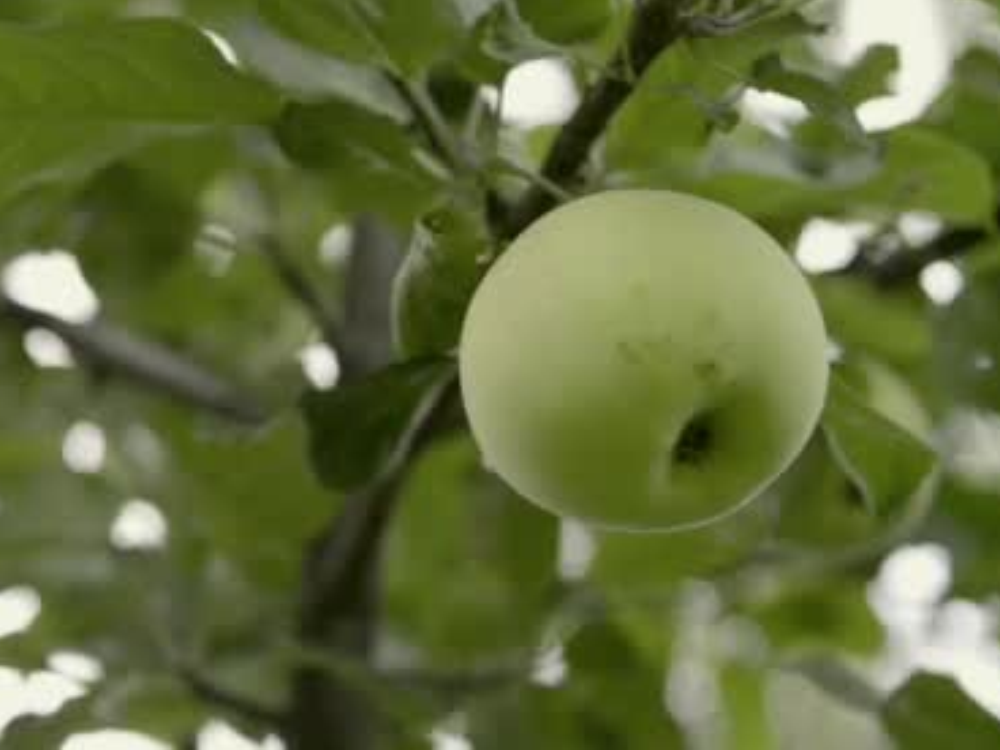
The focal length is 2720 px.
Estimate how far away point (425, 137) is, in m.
0.592
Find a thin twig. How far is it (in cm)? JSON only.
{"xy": [300, 286], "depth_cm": 79.8}
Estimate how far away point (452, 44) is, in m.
0.559
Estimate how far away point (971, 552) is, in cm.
80.7
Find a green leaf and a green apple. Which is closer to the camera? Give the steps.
Green leaf: at (50, 101), depth ≈ 58.3 cm
Green apple: at (642, 362), depth ≈ 48.5 cm
Comparison: 48.5 < 58.3
Closer: green apple
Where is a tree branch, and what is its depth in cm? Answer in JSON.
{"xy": [9, 313], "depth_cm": 83.0}
